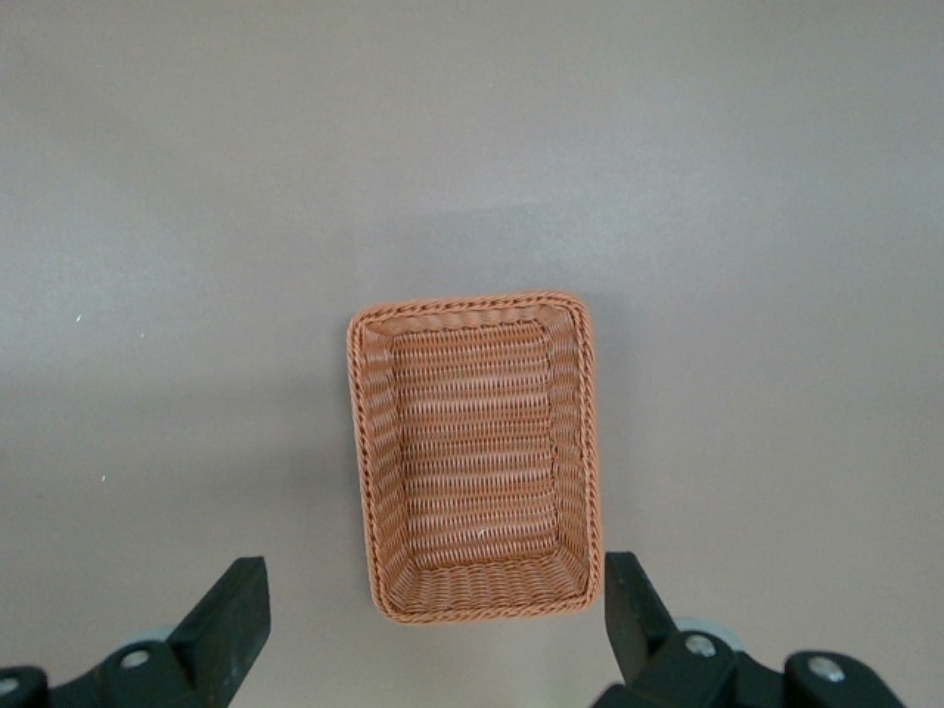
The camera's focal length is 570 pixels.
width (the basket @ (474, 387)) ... 0.239 meters
